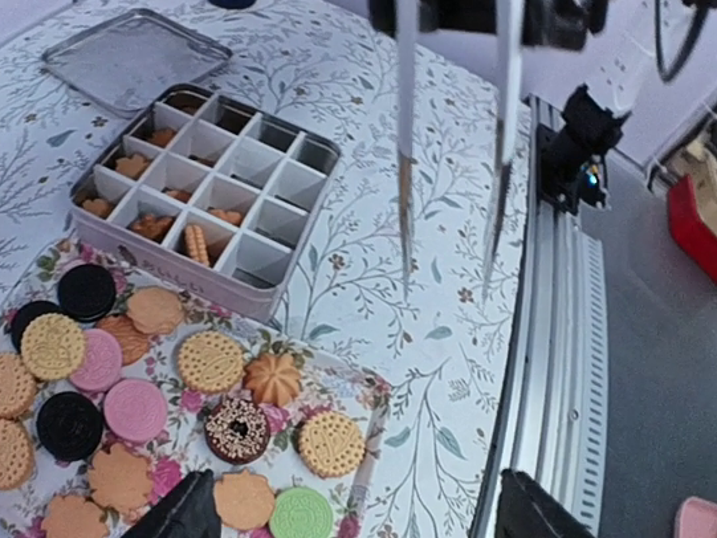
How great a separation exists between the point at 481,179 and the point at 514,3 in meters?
0.485

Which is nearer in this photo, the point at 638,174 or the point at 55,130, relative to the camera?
the point at 55,130

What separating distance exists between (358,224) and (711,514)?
0.552 m

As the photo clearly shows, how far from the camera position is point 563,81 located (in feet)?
2.413

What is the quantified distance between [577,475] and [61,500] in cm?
41.8

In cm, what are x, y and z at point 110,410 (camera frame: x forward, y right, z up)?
(25.9, -16.4, -9.3)

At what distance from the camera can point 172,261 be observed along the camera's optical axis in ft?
0.967

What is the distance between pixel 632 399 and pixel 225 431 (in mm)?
434

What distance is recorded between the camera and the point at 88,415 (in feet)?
0.812

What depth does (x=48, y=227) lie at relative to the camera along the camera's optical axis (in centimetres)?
32.1

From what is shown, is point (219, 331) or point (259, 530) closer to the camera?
point (259, 530)

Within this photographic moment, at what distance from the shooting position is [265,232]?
0.364m

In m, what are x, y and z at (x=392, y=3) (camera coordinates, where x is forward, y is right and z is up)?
(0.099, 0.009, 0.066)

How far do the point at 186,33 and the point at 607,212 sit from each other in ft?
2.199

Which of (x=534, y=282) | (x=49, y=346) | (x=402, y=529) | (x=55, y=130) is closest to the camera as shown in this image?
(x=49, y=346)

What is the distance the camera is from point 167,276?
1.028 feet

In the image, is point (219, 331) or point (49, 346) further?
point (219, 331)

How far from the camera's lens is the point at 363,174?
481 millimetres

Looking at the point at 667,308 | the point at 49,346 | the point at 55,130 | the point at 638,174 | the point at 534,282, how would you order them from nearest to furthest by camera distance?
1. the point at 49,346
2. the point at 55,130
3. the point at 534,282
4. the point at 667,308
5. the point at 638,174

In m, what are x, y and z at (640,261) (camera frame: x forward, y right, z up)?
(0.597, 0.429, 0.011)

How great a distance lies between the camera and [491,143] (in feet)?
2.004

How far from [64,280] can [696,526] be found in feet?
2.228

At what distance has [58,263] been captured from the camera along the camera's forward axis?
0.301 meters
